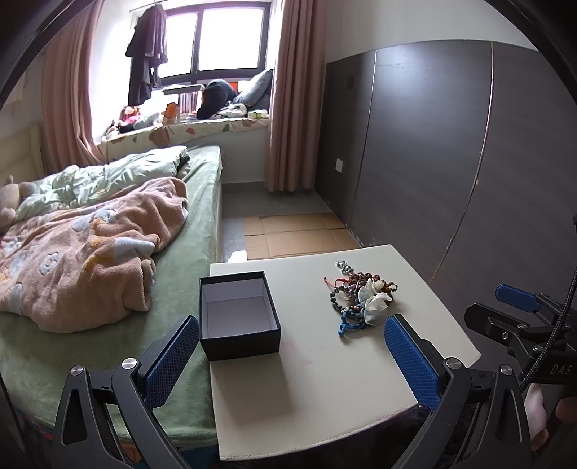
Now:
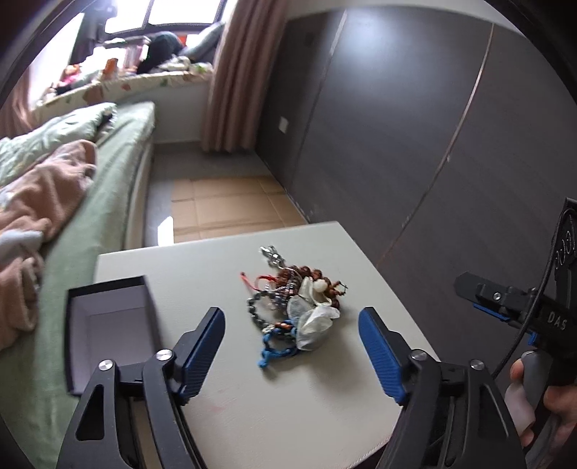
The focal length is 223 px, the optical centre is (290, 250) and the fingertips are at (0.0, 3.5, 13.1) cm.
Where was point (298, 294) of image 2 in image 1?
[364, 287]
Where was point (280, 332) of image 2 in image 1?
[353, 312]
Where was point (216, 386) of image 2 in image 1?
[308, 347]
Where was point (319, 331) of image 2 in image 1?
[379, 310]
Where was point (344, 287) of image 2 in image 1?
[396, 286]
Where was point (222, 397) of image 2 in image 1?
[312, 354]
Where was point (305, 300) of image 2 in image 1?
[369, 289]
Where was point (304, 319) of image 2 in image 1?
[368, 301]
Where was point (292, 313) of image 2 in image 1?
[361, 298]
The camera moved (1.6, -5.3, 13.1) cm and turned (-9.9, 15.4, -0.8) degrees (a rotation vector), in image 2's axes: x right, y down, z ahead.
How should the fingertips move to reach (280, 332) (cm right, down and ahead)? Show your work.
In image 1: (353, 312)
Lens distortion: small
Without the rotation = (353, 312) rotated by (9.9, -15.4, 0.8) degrees = (290, 271)
Parallax in y = 271 - 332 = -61 px
Pixels from centre = 271 - 250 = 21 px
Depth = (focal length × move down - pixels from centre × move ahead) / parallax = (223 × (-5.3) - 21 × 13.1) / (-61) = (-1181.9 - 275.1) / (-61) = -1457 / (-61) = 23.9 cm
Right of the camera ≈ -1.1 cm
Down from the camera ≈ 9.2 cm
Offset = (right, down, depth) - fingertips = (-1.1, 9.2, 23.9) - (0.0, 3.5, 13.1) = (-1.1, 5.7, 10.8) cm
Is that point where the fingertips would close? no
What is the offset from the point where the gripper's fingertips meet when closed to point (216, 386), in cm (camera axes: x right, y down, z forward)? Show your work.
In image 1: (308, 347)
Lens distortion: too large to triangulate
Depth ≈ 18.9 cm
Right of the camera ≈ -7.5 cm
Down from the camera ≈ 13.9 cm
Offset = (right, down, depth) - fingertips = (-7.5, 13.9, 18.9) - (0.0, 3.5, 13.1) = (-7.5, 10.4, 5.8) cm
Is that point where the fingertips would close? no
